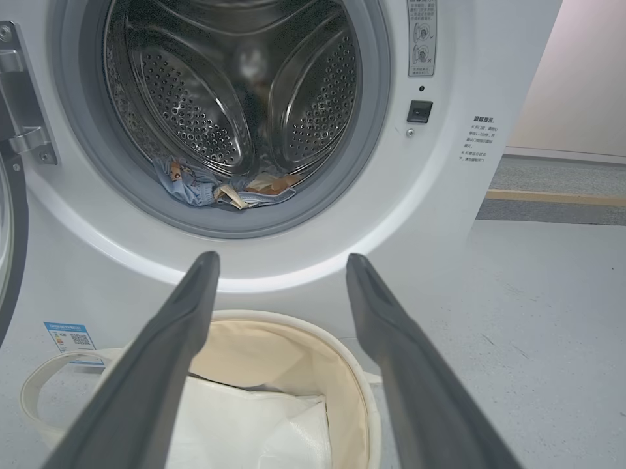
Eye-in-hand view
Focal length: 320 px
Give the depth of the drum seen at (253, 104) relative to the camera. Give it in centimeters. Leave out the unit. 64.3
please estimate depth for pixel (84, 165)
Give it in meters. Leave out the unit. 0.339
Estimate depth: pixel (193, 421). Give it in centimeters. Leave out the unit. 41.0
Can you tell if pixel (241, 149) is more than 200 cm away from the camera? no
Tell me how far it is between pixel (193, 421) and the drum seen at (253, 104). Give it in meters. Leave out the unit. 0.568
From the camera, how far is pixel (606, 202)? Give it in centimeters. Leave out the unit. 120.4
